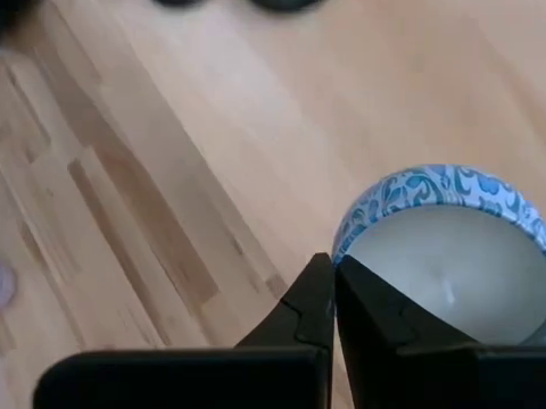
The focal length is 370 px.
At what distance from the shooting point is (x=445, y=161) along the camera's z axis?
0.165m

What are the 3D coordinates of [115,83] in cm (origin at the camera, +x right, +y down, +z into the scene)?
(-17.9, -13.8, 43.6)

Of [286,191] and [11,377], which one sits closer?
[286,191]

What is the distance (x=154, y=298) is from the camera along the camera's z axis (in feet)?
1.317

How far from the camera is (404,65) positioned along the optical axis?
0.570ft

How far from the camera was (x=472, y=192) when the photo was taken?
8.9 centimetres

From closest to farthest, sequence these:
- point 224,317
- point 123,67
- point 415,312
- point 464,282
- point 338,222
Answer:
1. point 415,312
2. point 464,282
3. point 338,222
4. point 224,317
5. point 123,67

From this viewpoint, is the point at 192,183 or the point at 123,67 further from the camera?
the point at 123,67

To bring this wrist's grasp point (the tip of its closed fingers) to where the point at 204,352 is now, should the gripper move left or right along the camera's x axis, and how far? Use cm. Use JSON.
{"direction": "left", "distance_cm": 2.7}

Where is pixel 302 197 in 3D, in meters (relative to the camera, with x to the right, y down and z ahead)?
(0.015, -0.004, 0.191)

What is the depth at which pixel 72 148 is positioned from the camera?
456mm

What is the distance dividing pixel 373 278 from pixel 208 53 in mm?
179

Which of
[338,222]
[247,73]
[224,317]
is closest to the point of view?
[338,222]

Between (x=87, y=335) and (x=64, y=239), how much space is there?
0.115 metres

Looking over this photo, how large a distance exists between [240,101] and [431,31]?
0.104 meters

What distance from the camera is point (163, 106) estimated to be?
40.9 centimetres

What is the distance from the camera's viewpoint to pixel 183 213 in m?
0.393

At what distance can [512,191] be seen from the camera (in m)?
0.092

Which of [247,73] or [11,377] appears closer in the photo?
[247,73]

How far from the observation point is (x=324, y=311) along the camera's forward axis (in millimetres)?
69

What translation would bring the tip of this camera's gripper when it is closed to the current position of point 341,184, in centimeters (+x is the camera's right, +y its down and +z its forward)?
(1.5, -2.9, 7.6)

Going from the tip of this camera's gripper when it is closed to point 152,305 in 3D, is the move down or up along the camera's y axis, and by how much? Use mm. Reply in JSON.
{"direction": "down", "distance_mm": 88}

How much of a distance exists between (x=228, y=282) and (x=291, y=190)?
202 mm

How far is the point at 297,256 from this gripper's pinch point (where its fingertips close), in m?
0.084

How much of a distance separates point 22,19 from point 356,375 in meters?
0.605

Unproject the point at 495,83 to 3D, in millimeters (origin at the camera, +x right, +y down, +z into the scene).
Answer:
(100, -55, 158)

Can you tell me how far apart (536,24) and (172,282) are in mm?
364
